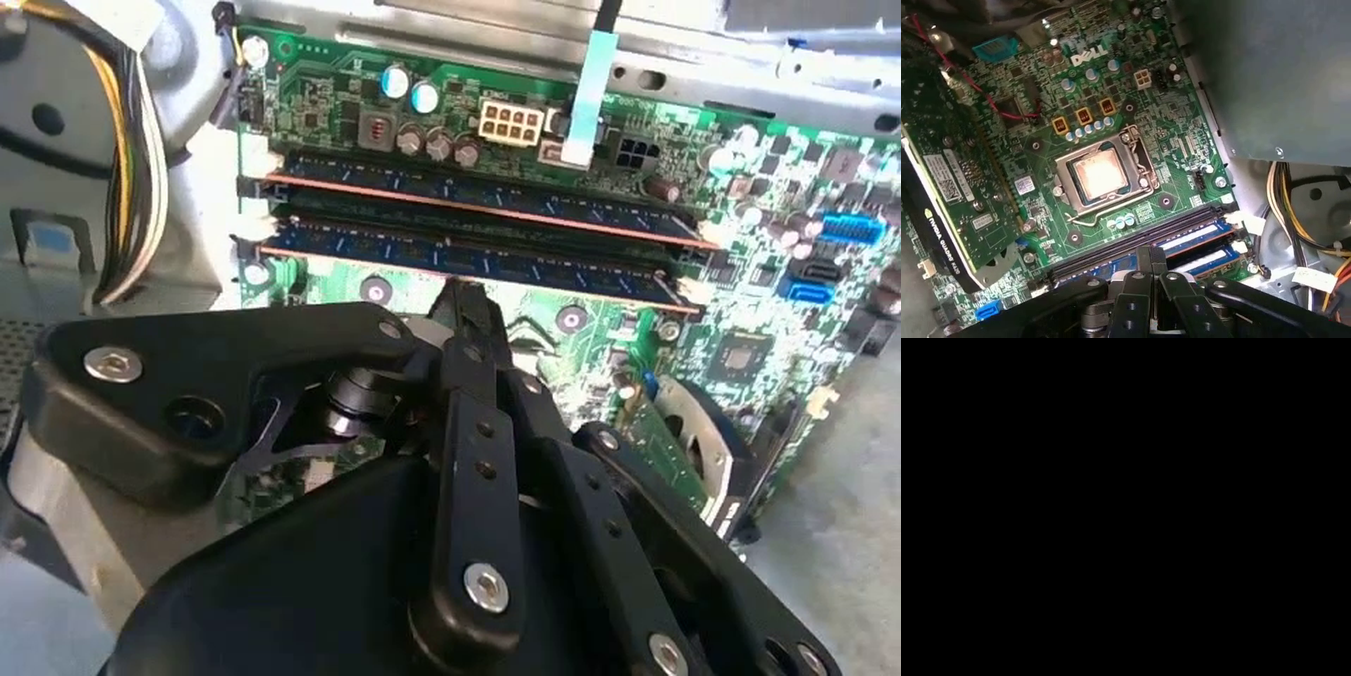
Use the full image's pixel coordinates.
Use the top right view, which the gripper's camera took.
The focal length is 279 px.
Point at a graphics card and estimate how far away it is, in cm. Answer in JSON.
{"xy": [951, 191], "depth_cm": 14.7}
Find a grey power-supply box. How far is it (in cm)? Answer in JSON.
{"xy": [1267, 70], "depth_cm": 12.6}
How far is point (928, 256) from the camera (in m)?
0.214
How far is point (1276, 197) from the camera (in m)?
0.208
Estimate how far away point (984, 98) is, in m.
0.205
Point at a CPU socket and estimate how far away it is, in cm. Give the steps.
Pixel: (1101, 172)
Edges: (1061, 198), (1149, 157)
Apparent size = √((1149 − 1061)² + (198 − 157)²) = 97 px
True size ≈ 7.3 cm
Depth = focal length × true size ÷ apparent size = 279 × 7.3 ÷ 97 = 21.0 cm
